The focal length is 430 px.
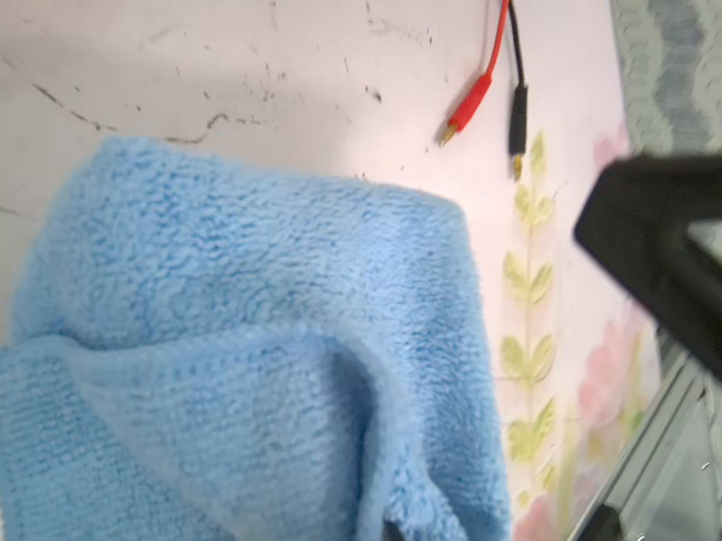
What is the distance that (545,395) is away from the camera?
281 mm

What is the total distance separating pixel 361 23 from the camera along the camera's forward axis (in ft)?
0.607

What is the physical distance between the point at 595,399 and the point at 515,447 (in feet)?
0.330

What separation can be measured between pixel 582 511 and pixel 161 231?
35.5 cm

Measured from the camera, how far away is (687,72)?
350mm

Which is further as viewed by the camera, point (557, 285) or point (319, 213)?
point (557, 285)

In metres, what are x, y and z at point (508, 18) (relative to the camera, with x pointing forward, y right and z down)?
(0.245, 0.077, -0.123)

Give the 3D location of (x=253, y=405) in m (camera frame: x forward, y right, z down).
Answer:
(0.072, -0.019, 0.022)

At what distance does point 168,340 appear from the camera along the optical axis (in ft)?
0.244

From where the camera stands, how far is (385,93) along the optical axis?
0.635ft

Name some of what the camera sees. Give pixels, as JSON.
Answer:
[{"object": "blue cloth", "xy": [257, 329]}]

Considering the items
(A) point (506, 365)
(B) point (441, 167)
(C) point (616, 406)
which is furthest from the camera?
(C) point (616, 406)

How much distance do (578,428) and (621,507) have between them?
0.105 metres

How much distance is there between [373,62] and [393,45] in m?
0.014

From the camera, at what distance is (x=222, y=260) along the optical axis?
0.266 ft

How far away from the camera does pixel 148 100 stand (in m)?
0.133

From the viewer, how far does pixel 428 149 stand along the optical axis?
210 mm

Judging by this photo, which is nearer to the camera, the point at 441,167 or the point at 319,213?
the point at 319,213
